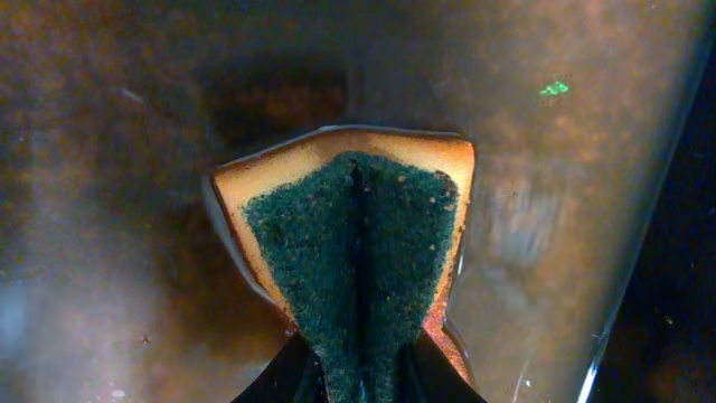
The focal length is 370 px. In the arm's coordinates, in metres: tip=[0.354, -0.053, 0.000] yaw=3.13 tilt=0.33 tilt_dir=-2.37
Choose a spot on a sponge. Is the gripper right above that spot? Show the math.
Sponge: pixel (351, 227)
Spot straight below the gripper: (357, 331)
Offset right in the image: about -0.004 m
Offset up in the image: about 0.032 m
Image right, in the arm's axes = (cos(yaw), sin(yaw)) = (cos(3.13), sin(3.13)) = (-1.000, 0.012)
Image up, in the arm's axes = (-sin(yaw), cos(yaw)) = (-0.012, -1.000)
Move = offset right * image right + offset up * image up = -0.004 * (-1.000, 0.012) + 0.032 * (-0.012, -1.000) = (0.004, -0.032) m
Target = tip + move = (0.354, -0.053) + (0.004, -0.032) = (0.358, -0.085) m
Distance to move = sqrt(0.004^2 + (-0.032)^2) = 0.032 m
Lined up (within 0.02 m)? 0.032 >= 0.02, so no
